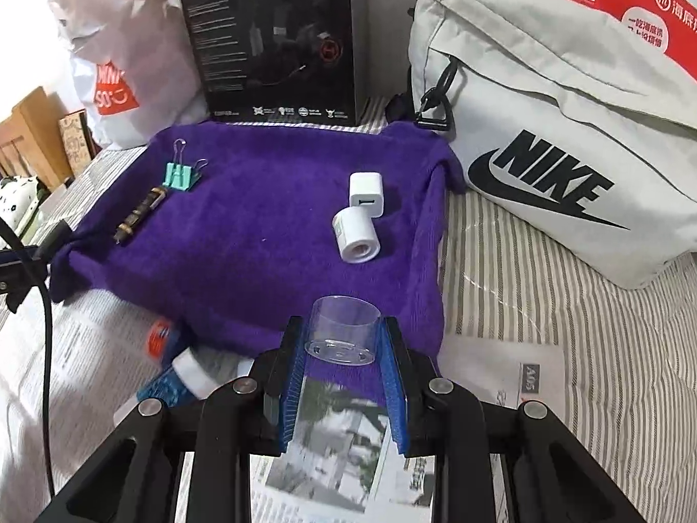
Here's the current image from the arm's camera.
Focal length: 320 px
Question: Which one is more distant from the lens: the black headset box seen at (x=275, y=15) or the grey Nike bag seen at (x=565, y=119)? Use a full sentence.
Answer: Given the black headset box seen at (x=275, y=15) and the grey Nike bag seen at (x=565, y=119), the farther one from the lens is the black headset box.

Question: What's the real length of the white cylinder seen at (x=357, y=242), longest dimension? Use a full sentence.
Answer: The physical length of the white cylinder seen at (x=357, y=242) comes to roughly 4.1 cm.

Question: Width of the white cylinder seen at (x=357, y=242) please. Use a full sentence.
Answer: Edge to edge, the white cylinder seen at (x=357, y=242) spans 2.8 cm.

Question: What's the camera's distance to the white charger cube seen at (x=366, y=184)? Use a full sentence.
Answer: The white charger cube seen at (x=366, y=184) sits 25.1 cm from the camera.

